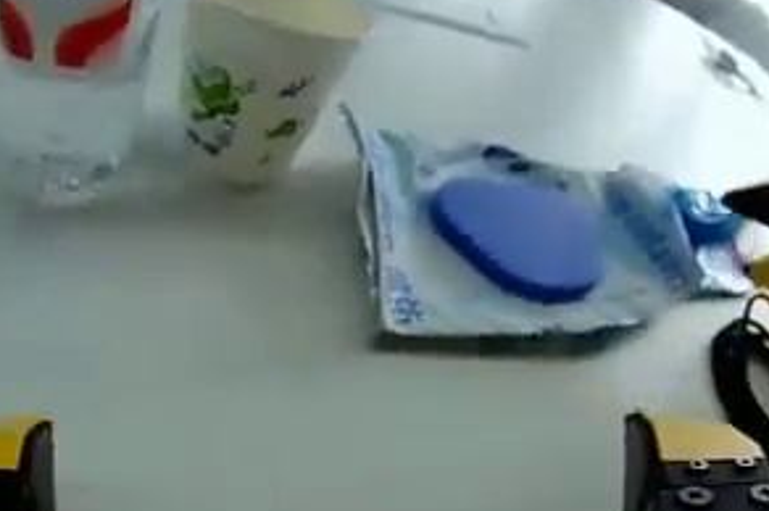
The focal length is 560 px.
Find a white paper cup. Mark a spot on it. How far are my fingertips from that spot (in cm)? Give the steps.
Where the fingertips would meet: pixel (310, 404), depth ≈ 12.4 cm
White paper cup: pixel (277, 27), depth ≈ 17.7 cm
Forward = object depth − fingertip depth = 17.7 − 12.4 = 5.3 cm
Right of the fingertips ≈ -1.2 cm
Down from the fingertips ≈ -10.3 cm
Total distance = √(forward² + right² + down²) = √(5.3² + (-1.2)² + (-10.3)²) = 11.6 cm
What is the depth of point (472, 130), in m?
0.338
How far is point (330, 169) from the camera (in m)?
0.263
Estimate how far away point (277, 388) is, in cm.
17.5
